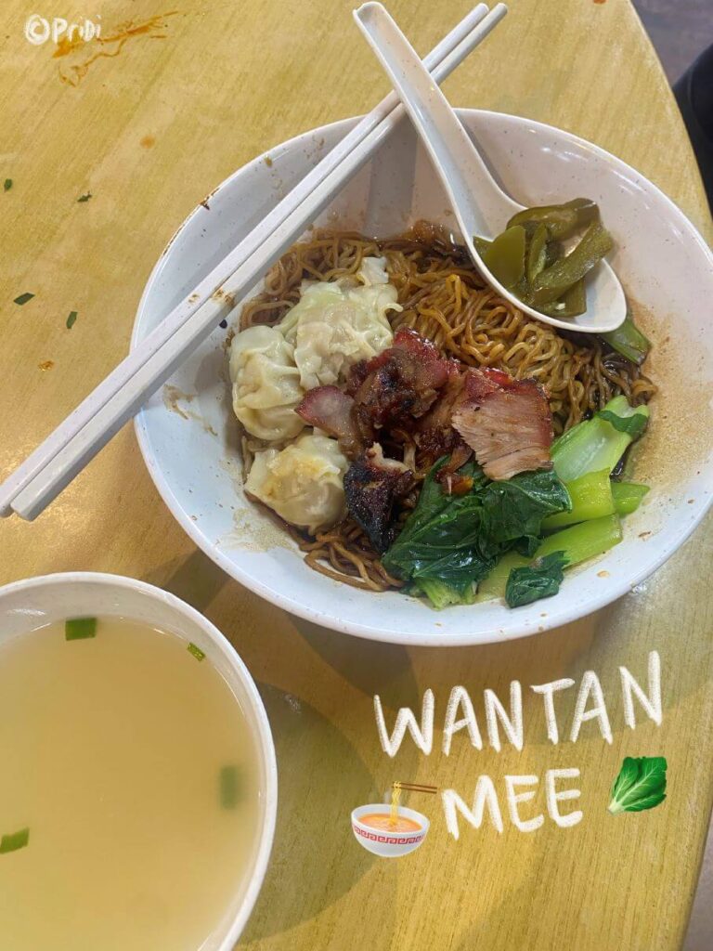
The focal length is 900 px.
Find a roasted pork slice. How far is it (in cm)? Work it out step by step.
Pixel: (505, 423)
Opposite edges: (473, 369), (532, 469)
Span in the image = √((532 − 473)² + (469 − 369)²) = 116 px
Real span ≈ 4.1 cm
Depth = focal length × real span ÷ span in the image = 900 × 4.1 ÷ 116 = 31.8 cm
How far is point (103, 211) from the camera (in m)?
0.400
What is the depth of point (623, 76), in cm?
40.4
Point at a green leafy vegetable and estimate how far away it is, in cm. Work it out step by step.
Pixel: (471, 528)
Opposite edges: (393, 572), (558, 479)
Span in the image = √((558 − 393)² + (572 − 479)²) = 189 px
Real span ≈ 6.6 cm
Depth = focal length × real span ÷ span in the image = 900 × 6.6 ÷ 189 = 31.4 cm
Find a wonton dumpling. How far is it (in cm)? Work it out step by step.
Pixel: (341, 324)
Opposite edges: (299, 369), (387, 275)
Span in the image = √((387 − 299)² + (369 − 275)²) = 129 px
Real span ≈ 5.0 cm
Depth = focal length × real span ÷ span in the image = 900 × 5.0 ÷ 129 = 34.9 cm
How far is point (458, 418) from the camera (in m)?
0.320
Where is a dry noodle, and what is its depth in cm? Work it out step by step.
Pixel: (460, 337)
Opposite edges: (240, 325), (634, 365)
Span in the image = √((634 − 240)² + (365 − 325)²) = 396 px
Real span ≈ 15.6 cm
Depth = focal length × real span ÷ span in the image = 900 × 15.6 ÷ 396 = 35.5 cm
